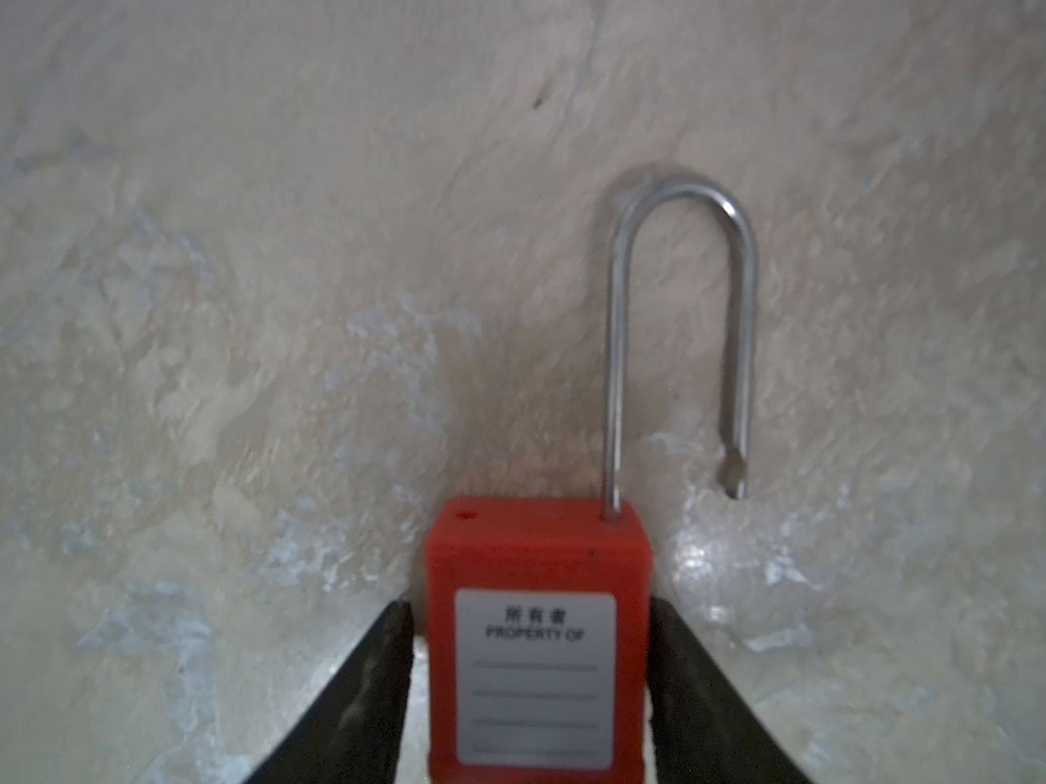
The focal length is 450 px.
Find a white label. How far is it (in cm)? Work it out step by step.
Position in the image: (532, 639)
Opposite edges: (457, 677), (614, 681)
Apparent span = √((614 - 457)² + (681 - 677)²) = 157 px
Actual span ≈ 2.7 cm
Distance from the camera = focal length × actual span / apparent span = 450 × 2.7 / 157 = 7.7 cm
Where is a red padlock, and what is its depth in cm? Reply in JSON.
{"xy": [537, 567], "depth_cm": 7.6}
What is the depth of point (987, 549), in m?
0.094
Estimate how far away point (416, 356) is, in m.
0.093
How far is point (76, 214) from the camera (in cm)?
9.2
